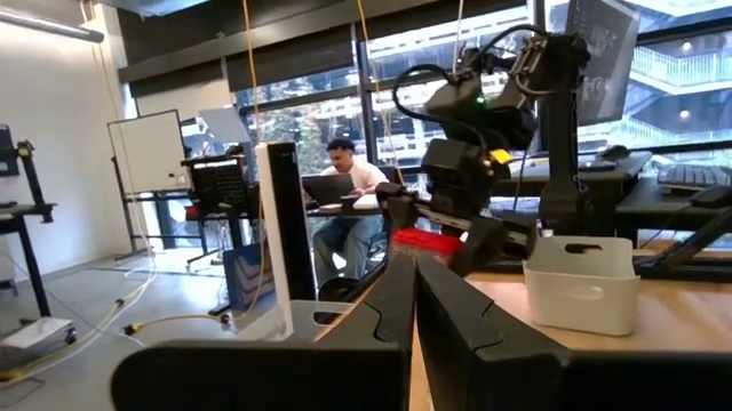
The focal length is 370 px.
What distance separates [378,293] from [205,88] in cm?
462.1

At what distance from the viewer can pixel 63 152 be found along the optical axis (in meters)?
4.05

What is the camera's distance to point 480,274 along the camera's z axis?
0.73 m

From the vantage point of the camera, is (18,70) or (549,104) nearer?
(549,104)

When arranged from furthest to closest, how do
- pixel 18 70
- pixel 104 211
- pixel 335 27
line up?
pixel 104 211
pixel 18 70
pixel 335 27

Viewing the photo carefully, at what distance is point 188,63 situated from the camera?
4.08m

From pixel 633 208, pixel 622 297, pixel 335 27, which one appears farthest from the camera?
pixel 335 27

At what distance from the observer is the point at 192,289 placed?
139.56 inches

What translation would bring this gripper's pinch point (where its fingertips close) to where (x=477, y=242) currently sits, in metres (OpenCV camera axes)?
(0.096, 0.013, 0.253)

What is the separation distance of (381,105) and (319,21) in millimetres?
1031

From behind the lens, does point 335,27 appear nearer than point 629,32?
No

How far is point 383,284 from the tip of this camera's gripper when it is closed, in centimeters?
2.6

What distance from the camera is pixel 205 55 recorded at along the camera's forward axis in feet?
13.07

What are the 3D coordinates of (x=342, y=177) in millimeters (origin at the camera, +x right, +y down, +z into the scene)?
(-188, -224, 2598)

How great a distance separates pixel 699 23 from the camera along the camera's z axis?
2.69 metres

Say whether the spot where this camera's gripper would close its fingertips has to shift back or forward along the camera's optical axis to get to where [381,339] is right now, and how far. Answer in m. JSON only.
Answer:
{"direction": "back", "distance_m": 0.050}

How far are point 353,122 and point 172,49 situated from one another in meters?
2.41

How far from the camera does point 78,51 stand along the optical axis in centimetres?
414.9

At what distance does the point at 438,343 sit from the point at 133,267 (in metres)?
5.15

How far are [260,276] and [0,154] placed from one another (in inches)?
96.06

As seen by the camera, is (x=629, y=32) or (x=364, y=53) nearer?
(x=629, y=32)

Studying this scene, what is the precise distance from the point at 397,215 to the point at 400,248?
0.180 feet

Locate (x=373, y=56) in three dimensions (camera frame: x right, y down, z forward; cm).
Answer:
(3.7, -141.8, 341.8)

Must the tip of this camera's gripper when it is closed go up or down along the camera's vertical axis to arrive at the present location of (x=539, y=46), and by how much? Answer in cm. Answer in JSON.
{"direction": "up", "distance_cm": 26.3}

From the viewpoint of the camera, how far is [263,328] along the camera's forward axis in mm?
448

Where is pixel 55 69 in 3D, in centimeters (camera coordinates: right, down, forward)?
(-341.3, -153.0, 398.4)

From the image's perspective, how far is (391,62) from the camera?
337.1 centimetres
